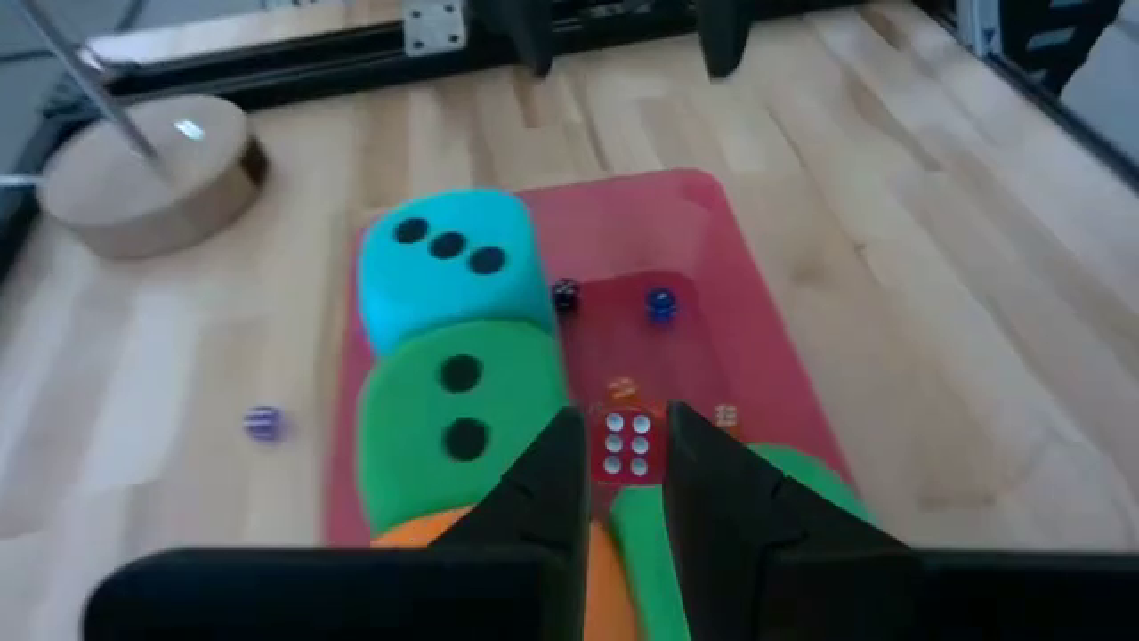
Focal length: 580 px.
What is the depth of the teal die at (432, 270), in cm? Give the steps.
Real span ~ 7.9 cm
Opposite edges: (357, 281), (537, 256)
Apparent span = sqrt((537 - 357)**2 + (281 - 256)**2) = 182 px
Distance = focal length * real span / apparent span = 580 * 7.9 / 182 = 25.2 cm
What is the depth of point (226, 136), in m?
0.405
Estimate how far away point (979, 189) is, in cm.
36.7
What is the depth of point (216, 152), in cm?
39.5
